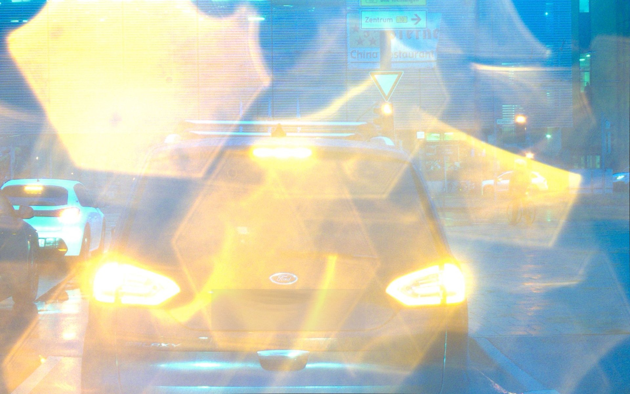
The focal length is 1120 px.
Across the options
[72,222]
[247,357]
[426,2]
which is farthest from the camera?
[426,2]

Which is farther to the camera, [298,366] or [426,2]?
[426,2]

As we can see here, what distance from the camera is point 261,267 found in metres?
4.75

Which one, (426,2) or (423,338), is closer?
(423,338)

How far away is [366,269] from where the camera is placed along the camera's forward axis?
475 centimetres

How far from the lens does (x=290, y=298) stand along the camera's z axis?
15.4 feet

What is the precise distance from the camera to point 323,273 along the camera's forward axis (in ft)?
15.5

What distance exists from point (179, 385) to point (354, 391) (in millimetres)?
734

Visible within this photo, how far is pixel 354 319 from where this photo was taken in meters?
4.75

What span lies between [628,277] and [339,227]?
10980 mm

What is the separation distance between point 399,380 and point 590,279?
10.5 meters

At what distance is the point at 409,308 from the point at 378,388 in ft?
1.25

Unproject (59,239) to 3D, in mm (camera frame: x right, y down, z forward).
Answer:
(-3991, 726, 17729)

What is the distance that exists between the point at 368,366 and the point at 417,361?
0.68 feet

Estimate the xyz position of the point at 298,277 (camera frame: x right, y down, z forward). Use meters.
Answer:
(-0.06, 0.35, 4.74)

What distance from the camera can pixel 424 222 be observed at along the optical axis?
15.5 feet

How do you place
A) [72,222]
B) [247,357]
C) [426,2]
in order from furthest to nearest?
[426,2]
[72,222]
[247,357]

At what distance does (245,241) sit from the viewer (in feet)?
15.5

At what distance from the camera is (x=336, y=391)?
469 centimetres

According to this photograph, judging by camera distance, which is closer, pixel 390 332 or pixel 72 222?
pixel 390 332

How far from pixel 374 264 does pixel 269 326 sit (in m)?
0.51

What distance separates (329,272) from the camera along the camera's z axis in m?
4.71

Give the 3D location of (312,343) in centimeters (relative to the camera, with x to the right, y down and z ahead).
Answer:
(0, 63, 472)
